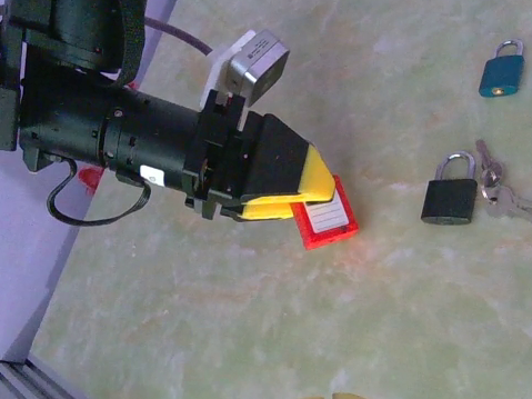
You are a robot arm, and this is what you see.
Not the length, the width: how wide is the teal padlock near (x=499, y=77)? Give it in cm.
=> approximately 2.6 centimeters
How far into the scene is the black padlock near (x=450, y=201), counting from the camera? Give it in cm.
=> approximately 27.7 centimeters
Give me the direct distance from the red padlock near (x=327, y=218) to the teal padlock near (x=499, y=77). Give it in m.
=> approximately 0.150 meters
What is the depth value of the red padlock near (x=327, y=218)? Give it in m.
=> approximately 0.312 meters
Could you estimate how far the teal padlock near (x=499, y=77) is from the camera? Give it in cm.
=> approximately 28.8 centimeters
